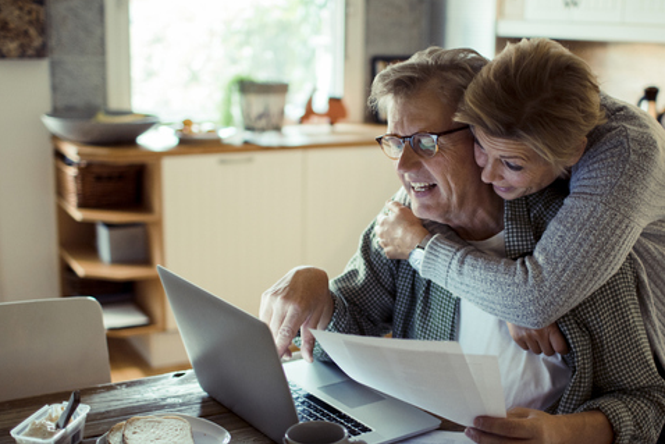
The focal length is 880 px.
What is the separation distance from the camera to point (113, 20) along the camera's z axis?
3892 mm

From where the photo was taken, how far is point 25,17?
3.68 m

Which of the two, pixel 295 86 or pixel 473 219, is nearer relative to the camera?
pixel 473 219

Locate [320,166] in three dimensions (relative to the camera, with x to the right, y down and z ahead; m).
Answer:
(-0.05, -0.25, 3.92)

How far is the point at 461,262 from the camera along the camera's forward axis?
4.86 ft

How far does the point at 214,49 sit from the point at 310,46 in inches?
19.5

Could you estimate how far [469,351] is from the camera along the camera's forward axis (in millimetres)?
1616

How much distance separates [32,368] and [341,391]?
27.0 inches

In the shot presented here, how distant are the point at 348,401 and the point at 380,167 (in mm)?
2620

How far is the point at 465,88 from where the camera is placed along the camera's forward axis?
4.96ft

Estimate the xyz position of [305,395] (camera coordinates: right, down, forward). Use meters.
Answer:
(-0.05, 0.31, 1.55)

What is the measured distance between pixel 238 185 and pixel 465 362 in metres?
2.67

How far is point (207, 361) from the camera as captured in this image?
152 cm

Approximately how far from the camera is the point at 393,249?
1.63m

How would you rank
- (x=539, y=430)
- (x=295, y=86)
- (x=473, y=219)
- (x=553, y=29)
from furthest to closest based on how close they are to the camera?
(x=295, y=86) > (x=553, y=29) > (x=473, y=219) > (x=539, y=430)

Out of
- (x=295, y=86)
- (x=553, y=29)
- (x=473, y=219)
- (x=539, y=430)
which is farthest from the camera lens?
(x=295, y=86)

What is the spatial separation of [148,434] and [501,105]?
739 millimetres

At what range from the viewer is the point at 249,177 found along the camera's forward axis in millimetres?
3756

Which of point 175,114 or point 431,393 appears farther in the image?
point 175,114

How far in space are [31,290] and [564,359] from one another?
3037 mm

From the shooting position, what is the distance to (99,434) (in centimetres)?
143

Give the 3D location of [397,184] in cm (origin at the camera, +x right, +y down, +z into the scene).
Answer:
(30, -18, 409)
